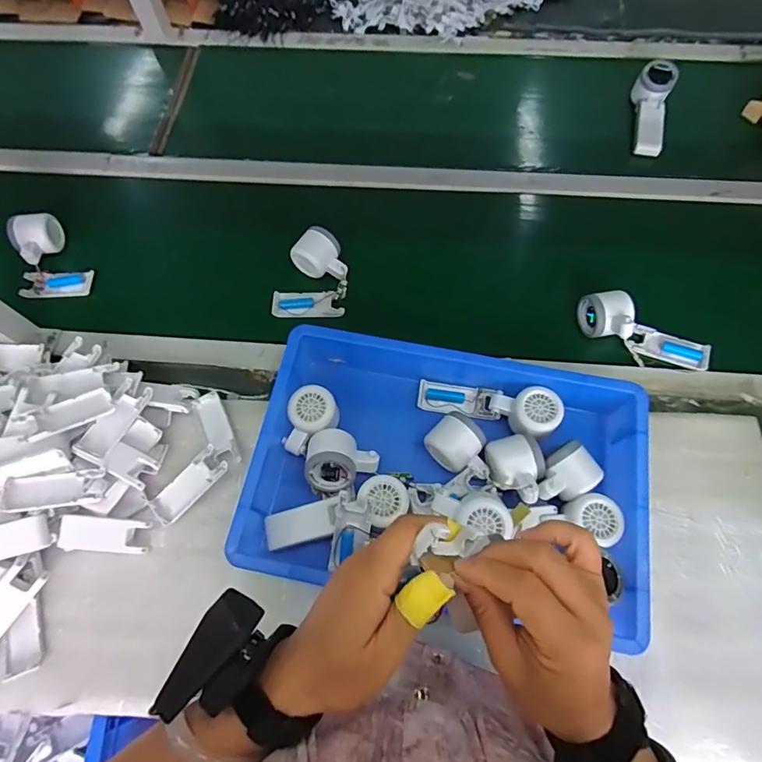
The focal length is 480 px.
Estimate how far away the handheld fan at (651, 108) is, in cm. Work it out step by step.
Endpoints: (660, 60), (639, 156)
True size ≈ 16.7 cm
Apparent size = √((660 − 639)² + (156 − 60)²) = 98 px
Distance = focal length × true size / apparent size = 480 × 16.7 / 98 = 81.8 cm
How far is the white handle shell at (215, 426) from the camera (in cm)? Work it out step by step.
Endpoints: (205, 393), (233, 461)
True size ≈ 9.5 cm
Apparent size = √((233 − 205)² + (461 − 393)²) = 74 px
Distance = focal length × true size / apparent size = 480 × 9.5 / 74 = 61.6 cm
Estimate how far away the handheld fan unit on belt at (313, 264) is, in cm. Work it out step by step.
Endpoints: (310, 226), (310, 318)
True size ≈ 13.5 cm
Apparent size = 318 − 226 = 92 px
Distance = focal length × true size / apparent size = 480 × 13.5 / 92 = 70.4 cm
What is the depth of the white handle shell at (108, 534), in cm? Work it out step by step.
Endpoints: (56, 544), (147, 548)
True size ≈ 10.8 cm
Apparent size = √((147 − 56)² + (548 − 544)²) = 91 px
Distance = focal length × true size / apparent size = 480 × 10.8 / 91 = 57.0 cm
